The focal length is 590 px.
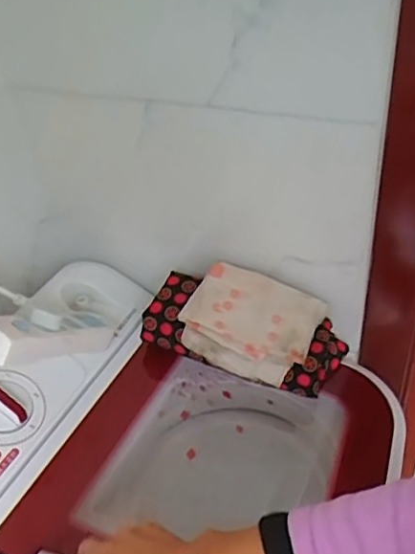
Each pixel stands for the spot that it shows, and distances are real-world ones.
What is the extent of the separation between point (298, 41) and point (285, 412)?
1.360ft

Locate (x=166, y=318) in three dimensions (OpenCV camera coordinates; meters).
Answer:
(-0.046, 0.048, 0.682)

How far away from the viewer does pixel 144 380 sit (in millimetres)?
756

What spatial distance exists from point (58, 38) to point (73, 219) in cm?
20.6

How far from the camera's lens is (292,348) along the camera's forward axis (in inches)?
24.85

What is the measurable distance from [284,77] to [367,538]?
409 millimetres

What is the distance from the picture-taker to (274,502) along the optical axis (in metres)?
0.76

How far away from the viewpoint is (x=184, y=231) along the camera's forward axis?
72.6cm

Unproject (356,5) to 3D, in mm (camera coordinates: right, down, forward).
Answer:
(125, -227, 508)

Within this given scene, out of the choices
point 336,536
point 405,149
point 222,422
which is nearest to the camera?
point 336,536

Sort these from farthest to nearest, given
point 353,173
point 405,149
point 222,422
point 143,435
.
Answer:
point 405,149, point 222,422, point 143,435, point 353,173

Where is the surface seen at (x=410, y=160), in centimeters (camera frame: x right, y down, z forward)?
(35.4, -20.3, 102.6)

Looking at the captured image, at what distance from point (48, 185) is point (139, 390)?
27.4 cm

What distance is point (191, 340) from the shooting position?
2.153ft

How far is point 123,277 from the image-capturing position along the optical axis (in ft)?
2.64

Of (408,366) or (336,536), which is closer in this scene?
(336,536)

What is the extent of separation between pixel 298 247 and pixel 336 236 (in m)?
0.05

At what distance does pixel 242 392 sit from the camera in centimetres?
72.8

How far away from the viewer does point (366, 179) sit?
0.60 m

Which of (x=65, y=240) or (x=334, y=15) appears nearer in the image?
(x=334, y=15)

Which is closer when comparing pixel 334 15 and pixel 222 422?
pixel 334 15

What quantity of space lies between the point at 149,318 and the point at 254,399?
167 mm

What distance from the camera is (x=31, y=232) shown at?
772mm
